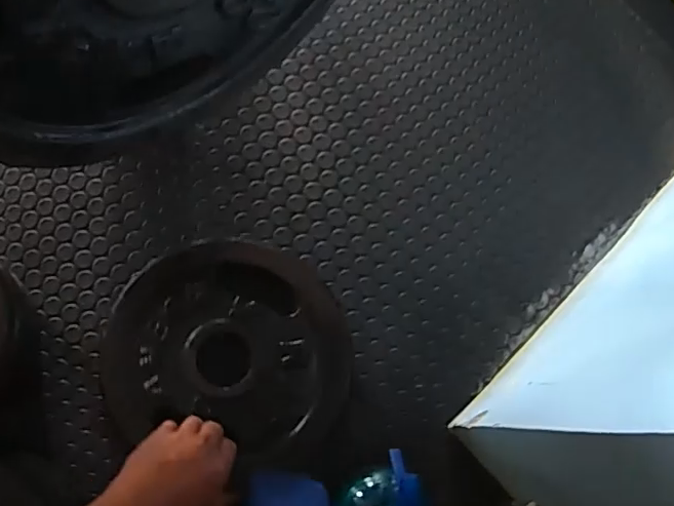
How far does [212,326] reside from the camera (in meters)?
0.594

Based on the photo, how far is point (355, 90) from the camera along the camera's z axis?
2.354 feet

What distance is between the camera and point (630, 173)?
2.458ft

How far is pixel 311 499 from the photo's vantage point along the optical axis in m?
0.510

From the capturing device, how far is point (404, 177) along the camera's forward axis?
2.304 feet

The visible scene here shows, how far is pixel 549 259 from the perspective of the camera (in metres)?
0.701

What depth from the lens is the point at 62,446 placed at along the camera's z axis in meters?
0.583
